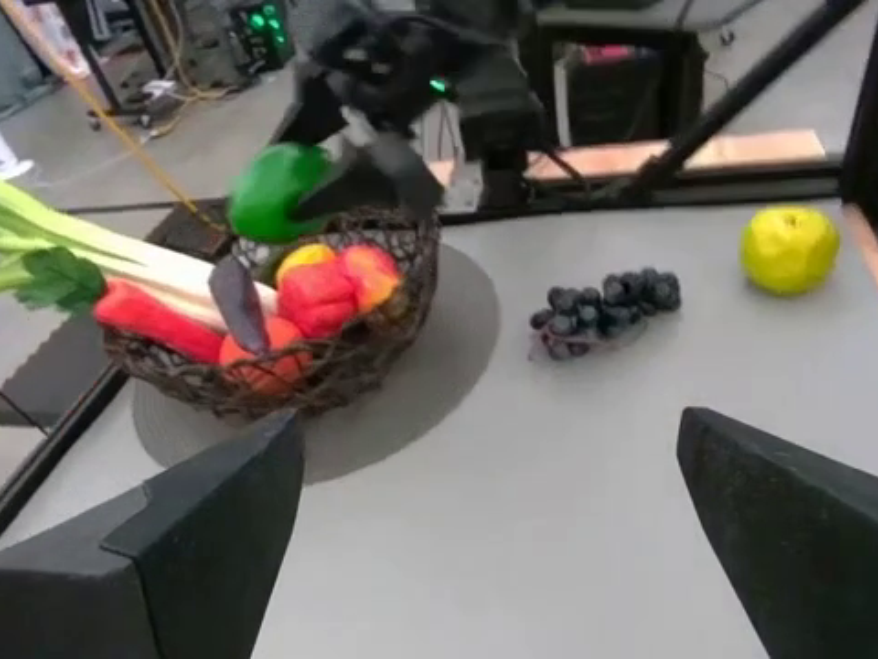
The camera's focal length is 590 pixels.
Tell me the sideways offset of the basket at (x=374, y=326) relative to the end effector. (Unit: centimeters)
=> 5.7 left
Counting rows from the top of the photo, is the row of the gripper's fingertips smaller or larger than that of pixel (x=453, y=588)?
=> smaller
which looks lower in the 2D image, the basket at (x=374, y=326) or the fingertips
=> the fingertips
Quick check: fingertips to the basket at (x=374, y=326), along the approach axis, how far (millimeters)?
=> 324
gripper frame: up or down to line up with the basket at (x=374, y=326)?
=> down
